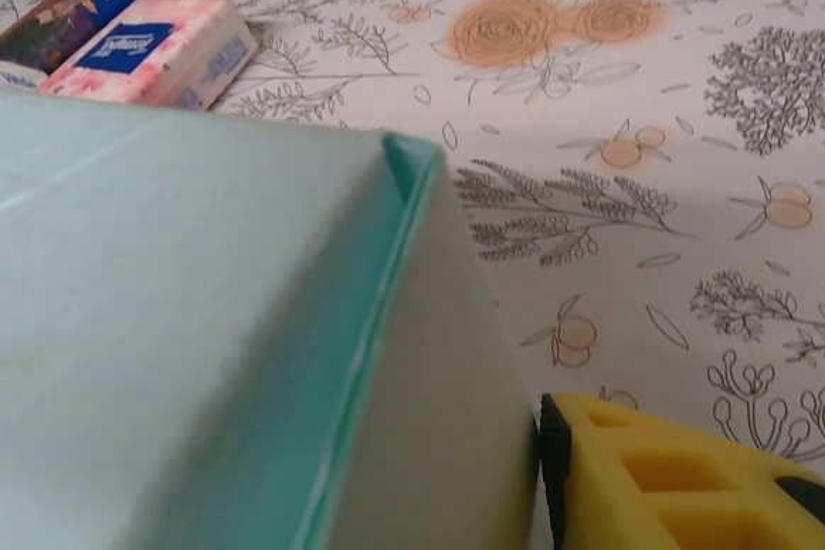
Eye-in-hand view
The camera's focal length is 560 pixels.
Input: Give the sideways, vertical and forward/back distances from the fingertips to the dark blue tissue packet at (77, 4). Use a full sentence.
Output: The TCP reaches the dark blue tissue packet at (77, 4) after a tool-frame translation of 0.161 meters left, 0.052 meters up and 0.179 meters forward.
